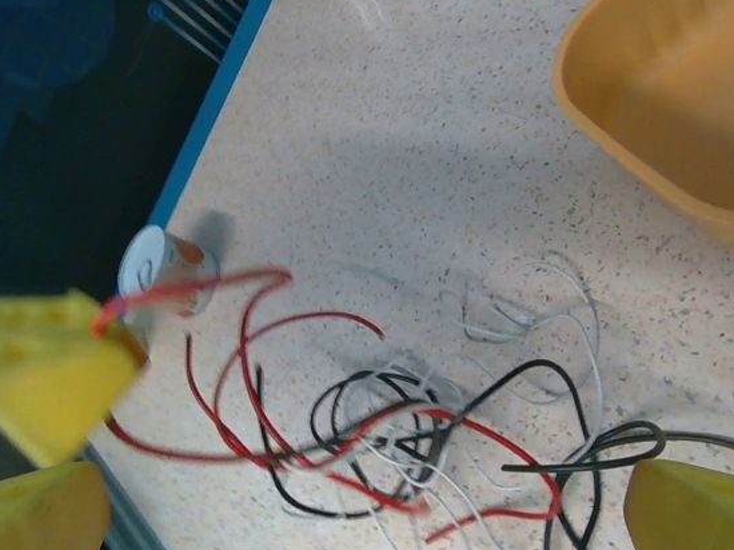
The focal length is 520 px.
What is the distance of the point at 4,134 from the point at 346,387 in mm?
462

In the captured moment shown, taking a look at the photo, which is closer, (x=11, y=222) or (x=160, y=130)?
(x=11, y=222)

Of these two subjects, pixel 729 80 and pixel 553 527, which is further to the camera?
pixel 729 80

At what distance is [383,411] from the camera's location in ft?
1.105

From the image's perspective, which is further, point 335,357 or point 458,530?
point 335,357

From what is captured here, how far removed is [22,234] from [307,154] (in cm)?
34.6

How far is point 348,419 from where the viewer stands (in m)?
0.356

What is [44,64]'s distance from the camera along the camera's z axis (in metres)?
0.551

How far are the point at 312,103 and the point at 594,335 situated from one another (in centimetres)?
35.2

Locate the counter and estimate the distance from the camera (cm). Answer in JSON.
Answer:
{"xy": [435, 170], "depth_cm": 38.6}

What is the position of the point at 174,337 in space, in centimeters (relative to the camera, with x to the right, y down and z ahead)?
(-19.6, 6.3, 52.4)

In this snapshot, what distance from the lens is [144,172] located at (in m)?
0.653

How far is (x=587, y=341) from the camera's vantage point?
27.9cm

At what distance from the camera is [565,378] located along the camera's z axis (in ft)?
0.912

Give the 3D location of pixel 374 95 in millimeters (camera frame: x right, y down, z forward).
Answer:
(6, -155, 458)

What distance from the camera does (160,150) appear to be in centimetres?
66.1

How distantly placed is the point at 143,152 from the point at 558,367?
56.4 cm

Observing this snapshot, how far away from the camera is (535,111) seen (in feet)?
1.147
